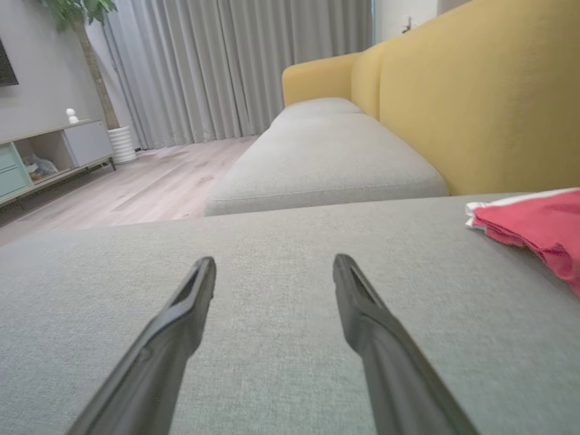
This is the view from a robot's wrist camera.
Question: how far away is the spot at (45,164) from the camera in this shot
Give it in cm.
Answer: Its depth is about 231.9cm.

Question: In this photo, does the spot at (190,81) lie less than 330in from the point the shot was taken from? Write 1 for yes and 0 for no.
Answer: 1

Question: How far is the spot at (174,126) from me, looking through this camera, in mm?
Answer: 3789mm from the camera.

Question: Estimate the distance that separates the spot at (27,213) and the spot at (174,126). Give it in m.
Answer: Estimated: 2.173m.

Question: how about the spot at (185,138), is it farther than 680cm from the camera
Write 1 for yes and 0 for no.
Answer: 0

